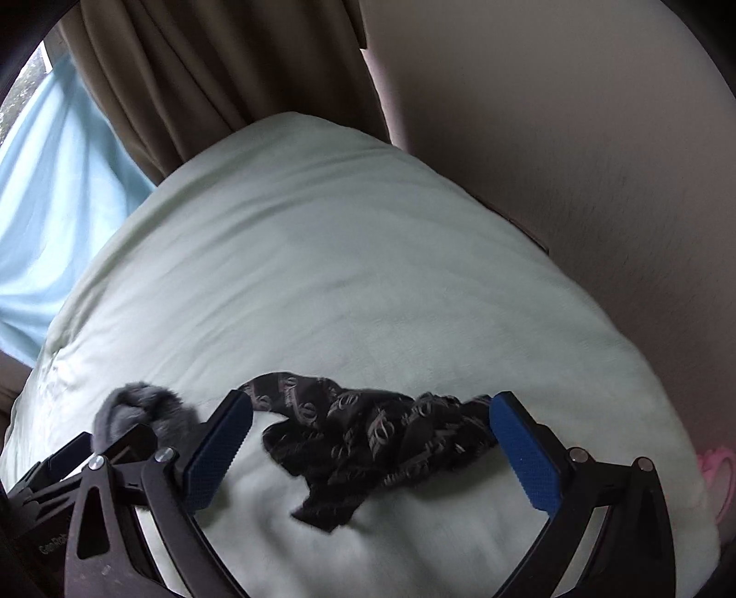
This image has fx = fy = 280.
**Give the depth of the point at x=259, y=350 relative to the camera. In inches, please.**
About 7.2 inches from the camera.

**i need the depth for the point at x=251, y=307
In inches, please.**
About 8.1 inches.

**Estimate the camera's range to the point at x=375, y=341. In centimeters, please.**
16.2 centimeters or so.

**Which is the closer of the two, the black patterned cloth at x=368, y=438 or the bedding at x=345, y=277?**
The black patterned cloth, it seems.

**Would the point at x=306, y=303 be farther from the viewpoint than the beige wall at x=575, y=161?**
No.

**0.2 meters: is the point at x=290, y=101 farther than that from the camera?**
Yes.

